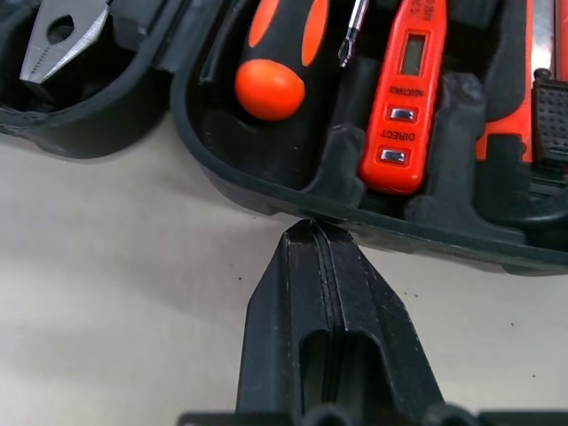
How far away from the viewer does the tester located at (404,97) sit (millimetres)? Roughly 100 mm
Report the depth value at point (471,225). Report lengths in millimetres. Roughly 90 mm
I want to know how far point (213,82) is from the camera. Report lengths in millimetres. Roughly 100 mm
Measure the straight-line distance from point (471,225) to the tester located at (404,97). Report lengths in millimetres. Roughly 41 mm
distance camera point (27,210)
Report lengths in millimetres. Roughly 109 mm
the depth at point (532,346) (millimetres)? Roughly 100 mm
